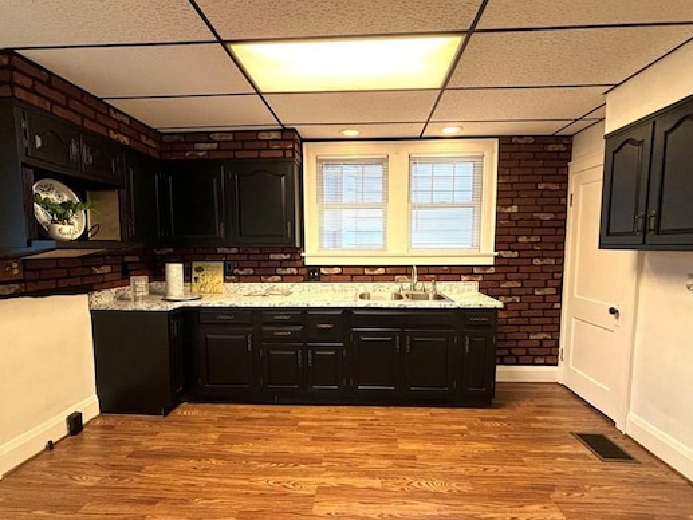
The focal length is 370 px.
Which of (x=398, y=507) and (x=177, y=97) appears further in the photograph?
(x=177, y=97)

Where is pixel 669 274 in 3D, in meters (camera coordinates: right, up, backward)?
(2.00, -0.09, -2.29)

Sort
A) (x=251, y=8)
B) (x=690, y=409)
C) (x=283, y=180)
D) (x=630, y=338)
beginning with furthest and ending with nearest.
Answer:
(x=283, y=180)
(x=630, y=338)
(x=690, y=409)
(x=251, y=8)

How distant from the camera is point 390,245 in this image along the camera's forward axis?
3.68m

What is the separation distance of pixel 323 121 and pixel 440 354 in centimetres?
214

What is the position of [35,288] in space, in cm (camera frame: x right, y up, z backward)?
(-198, -19, -241)

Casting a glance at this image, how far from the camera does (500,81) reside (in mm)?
2371

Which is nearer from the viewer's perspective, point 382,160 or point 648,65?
point 648,65

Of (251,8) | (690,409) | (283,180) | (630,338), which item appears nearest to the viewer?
(251,8)

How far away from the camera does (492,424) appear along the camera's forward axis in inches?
109

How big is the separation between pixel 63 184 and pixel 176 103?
94cm

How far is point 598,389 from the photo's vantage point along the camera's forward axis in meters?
3.00

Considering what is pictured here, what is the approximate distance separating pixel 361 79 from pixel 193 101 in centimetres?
121

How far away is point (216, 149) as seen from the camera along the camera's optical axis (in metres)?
3.50

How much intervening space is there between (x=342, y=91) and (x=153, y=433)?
2.73 m

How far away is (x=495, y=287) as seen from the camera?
11.9ft

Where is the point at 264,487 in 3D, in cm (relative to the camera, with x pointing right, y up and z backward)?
(-46, -129, -206)

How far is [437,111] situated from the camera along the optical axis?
2911 millimetres

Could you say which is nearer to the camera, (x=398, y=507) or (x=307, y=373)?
(x=398, y=507)

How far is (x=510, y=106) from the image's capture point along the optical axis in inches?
111

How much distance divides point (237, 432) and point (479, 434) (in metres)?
1.74

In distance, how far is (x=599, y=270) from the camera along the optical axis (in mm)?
3046

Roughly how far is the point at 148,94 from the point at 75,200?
863mm
